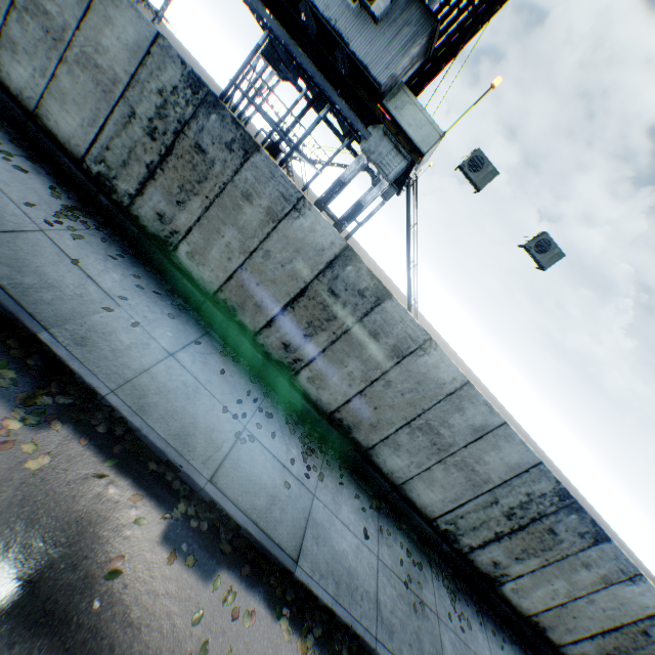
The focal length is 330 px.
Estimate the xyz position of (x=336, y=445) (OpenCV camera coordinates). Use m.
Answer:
(0.20, 2.75, 7.62)

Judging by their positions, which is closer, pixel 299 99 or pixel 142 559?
pixel 142 559

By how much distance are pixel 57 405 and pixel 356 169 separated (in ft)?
35.4

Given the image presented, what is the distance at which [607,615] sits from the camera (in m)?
7.86

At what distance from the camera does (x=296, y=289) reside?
6691 millimetres

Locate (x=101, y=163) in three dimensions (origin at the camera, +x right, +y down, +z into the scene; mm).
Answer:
(-4527, -3295, 6570)

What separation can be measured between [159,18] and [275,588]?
53.3ft

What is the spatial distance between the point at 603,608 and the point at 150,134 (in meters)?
14.5

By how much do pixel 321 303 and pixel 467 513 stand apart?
5964mm

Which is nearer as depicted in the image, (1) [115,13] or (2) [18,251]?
(2) [18,251]

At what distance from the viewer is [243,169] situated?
243 inches

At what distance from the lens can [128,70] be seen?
19.6ft

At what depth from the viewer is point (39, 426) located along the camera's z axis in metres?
3.86

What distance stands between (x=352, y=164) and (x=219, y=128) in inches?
211

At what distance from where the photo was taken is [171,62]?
582cm

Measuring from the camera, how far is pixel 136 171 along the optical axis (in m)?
6.50

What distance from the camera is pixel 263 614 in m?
4.37

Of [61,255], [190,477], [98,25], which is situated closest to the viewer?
[190,477]

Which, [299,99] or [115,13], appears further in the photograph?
[299,99]

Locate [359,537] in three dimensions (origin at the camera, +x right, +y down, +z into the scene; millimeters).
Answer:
(635, 4142, 6449)

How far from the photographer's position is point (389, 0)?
7.56 m

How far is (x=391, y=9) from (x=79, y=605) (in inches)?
472

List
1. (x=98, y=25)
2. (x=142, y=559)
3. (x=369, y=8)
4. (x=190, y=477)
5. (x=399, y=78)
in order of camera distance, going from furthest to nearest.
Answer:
1. (x=399, y=78)
2. (x=369, y=8)
3. (x=98, y=25)
4. (x=190, y=477)
5. (x=142, y=559)
